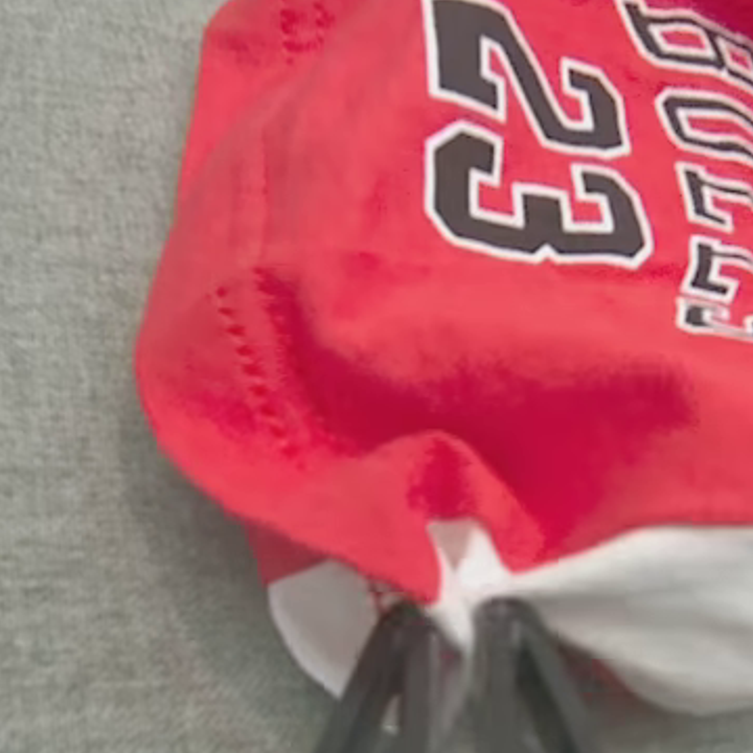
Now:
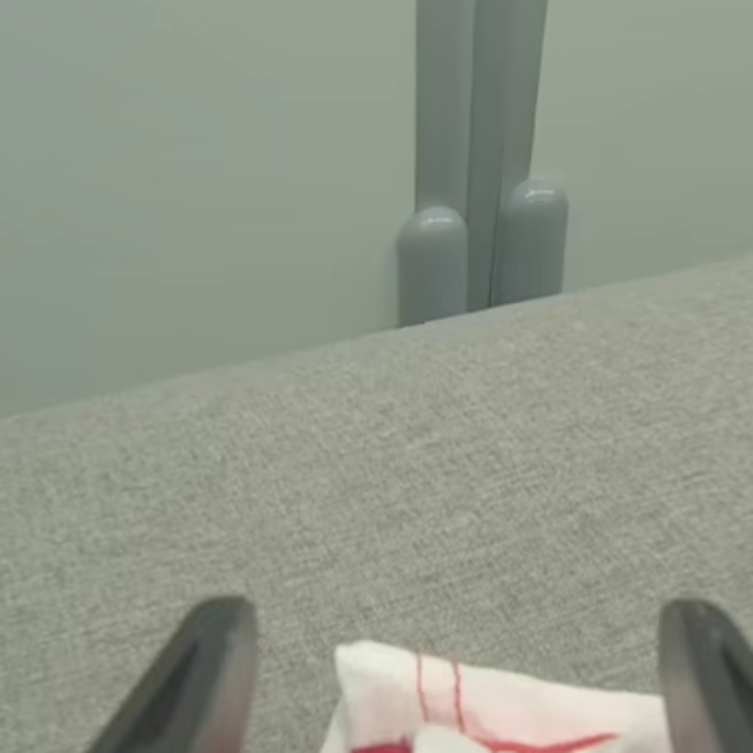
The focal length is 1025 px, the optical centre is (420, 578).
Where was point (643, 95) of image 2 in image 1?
out of view
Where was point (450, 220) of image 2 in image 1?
out of view
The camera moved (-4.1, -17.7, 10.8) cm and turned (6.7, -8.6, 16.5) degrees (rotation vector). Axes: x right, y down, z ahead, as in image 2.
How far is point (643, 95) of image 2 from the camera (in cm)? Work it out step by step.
Match in image 1: out of view, so can't triangulate
Depth by eye ≈ 55.1 cm
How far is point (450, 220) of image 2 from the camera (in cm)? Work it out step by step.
Match in image 1: out of view, so can't triangulate
Depth by eye ≈ 54.4 cm
